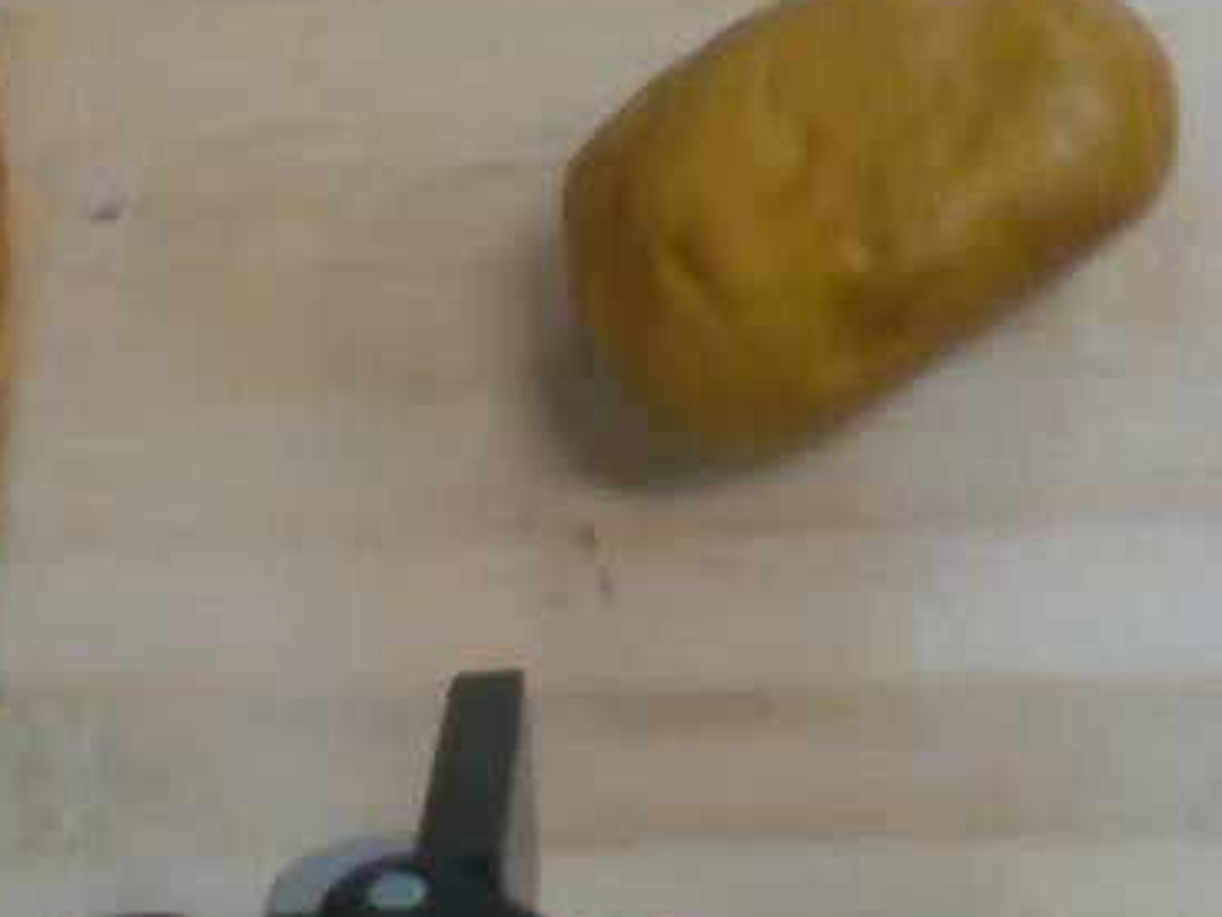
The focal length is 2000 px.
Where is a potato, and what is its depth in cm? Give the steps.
Position in the image: (868, 187)
Edges: (747, 18), (967, 335)
Span in the image = sqrt((967 - 747)^2 + (335 - 18)^2) = 386 px
Actual span ≈ 5.4 cm
Depth = focal length * actual span / span in the image = 2000 * 5.4 / 386 = 28.0 cm
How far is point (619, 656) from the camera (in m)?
0.31
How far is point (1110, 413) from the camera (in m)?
0.31
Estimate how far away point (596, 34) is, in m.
0.33
